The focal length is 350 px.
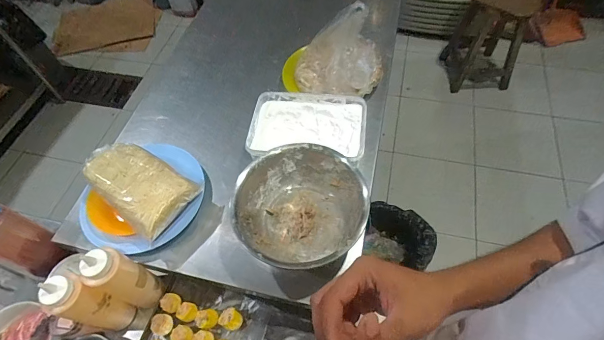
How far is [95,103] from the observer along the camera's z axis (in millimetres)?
2050

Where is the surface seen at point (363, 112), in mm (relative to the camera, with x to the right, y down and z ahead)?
(130, -122, 736)

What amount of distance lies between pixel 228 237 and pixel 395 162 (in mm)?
1282

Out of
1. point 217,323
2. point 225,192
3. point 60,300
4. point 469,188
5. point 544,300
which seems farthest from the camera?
point 469,188

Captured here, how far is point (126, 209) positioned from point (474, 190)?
1.657 m

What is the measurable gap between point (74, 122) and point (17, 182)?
44.4 centimetres

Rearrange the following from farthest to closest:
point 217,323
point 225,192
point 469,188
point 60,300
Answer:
point 469,188 → point 225,192 → point 217,323 → point 60,300

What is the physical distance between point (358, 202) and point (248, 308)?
0.293 metres

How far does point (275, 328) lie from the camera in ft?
2.129

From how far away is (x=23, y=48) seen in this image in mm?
1745

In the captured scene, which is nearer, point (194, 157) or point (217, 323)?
point (217, 323)

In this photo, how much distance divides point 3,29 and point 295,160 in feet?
6.064

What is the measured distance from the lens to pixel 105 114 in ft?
6.754

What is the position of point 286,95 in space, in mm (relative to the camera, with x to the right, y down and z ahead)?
(-34, -163, 766)

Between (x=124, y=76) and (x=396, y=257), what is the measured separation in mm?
1859

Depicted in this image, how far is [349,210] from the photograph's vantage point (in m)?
0.647

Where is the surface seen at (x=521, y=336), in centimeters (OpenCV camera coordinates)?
(16.0, 12.1, 25.3)

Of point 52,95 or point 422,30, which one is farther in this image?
point 422,30

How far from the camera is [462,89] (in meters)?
2.071

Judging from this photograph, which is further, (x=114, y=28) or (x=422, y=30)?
(x=422, y=30)

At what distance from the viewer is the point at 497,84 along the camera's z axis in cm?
205.7

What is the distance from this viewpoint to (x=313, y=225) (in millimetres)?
658

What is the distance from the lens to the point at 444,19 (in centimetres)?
223.6
